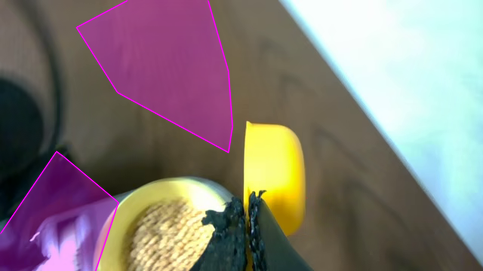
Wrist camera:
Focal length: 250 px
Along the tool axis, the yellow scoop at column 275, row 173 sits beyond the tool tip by 22 mm.
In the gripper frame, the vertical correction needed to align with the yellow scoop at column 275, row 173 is 9 mm up.
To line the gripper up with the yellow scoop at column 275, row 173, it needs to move 17 mm to the right.
